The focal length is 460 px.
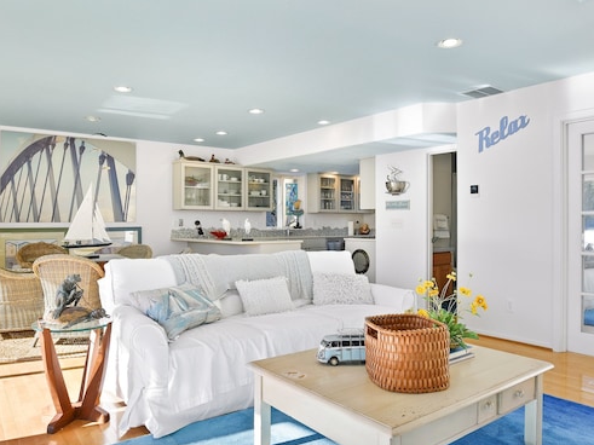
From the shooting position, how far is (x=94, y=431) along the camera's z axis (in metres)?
2.45

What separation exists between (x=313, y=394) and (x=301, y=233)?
260 inches

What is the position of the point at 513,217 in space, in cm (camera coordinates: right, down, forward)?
(209, -5, 461)

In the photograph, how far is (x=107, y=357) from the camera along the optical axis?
282 cm

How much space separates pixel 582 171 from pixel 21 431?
4.69 m

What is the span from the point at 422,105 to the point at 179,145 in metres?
4.04

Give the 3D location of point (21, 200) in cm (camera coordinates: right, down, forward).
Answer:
(-374, -30, 599)

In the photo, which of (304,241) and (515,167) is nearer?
(515,167)

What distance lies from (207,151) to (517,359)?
6247mm

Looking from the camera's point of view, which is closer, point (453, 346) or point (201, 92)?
point (453, 346)

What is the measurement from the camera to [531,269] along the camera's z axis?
4.48 m

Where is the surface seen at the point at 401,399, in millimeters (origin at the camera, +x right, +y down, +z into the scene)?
(400, 687, 1812)

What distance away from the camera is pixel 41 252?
577cm

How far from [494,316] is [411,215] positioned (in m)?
1.83

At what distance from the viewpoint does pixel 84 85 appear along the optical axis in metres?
4.16

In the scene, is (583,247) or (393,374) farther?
(583,247)

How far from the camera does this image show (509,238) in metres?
4.64

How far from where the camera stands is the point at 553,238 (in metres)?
4.32

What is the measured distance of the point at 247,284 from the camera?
3488 millimetres

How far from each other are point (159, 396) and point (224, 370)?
41 cm

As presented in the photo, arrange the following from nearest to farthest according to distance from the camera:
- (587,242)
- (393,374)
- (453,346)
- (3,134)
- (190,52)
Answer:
(393,374) < (453,346) < (190,52) < (587,242) < (3,134)

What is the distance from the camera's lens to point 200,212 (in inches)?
301

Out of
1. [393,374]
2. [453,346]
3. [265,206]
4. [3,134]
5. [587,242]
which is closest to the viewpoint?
[393,374]
